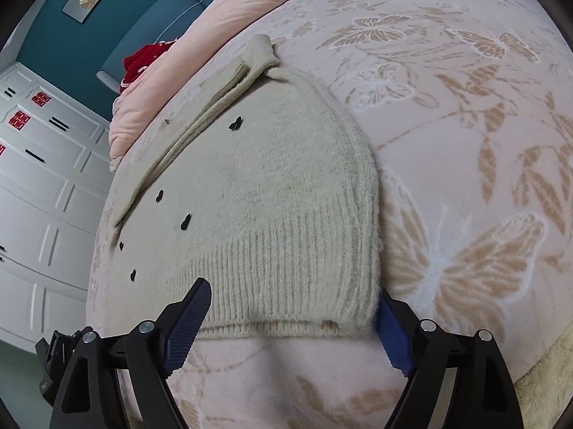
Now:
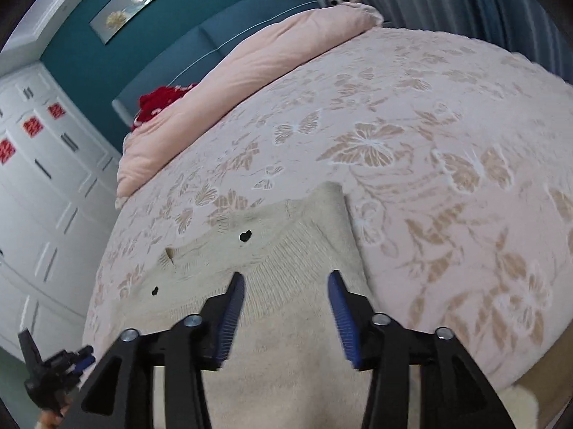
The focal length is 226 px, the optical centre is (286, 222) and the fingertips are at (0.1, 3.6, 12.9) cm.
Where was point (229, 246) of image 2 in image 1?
[217, 139]
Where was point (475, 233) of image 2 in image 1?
[520, 89]
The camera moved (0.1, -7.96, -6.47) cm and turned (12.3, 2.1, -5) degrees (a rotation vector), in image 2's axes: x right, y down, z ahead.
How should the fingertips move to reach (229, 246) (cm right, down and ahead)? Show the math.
Match in image 1: (217, 139)
Lens distortion: too large to triangulate
Depth: about 32.2 cm
Right of the camera: about -8.3 cm
Down from the camera: about 3.5 cm
Offset = (right, down, depth) - fingertips = (-8.3, 3.5, 32.2) - (0.1, 3.6, 12.9) = (-8.4, -0.1, 19.3) cm
Would the fingertips close on that exact spot? no
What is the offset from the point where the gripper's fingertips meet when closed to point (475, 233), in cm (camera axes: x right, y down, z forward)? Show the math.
Match in image 1: (520, 89)
Lens distortion: too large to triangulate
Depth: about 16.3 cm
Right of the camera: about 18.6 cm
Down from the camera: about 1.0 cm
Offset = (right, down, depth) - fingertips = (18.6, 1.0, 16.3) - (0.1, 3.6, 12.9) = (18.5, -2.6, 3.4) cm
Would the fingertips close on that exact spot? no
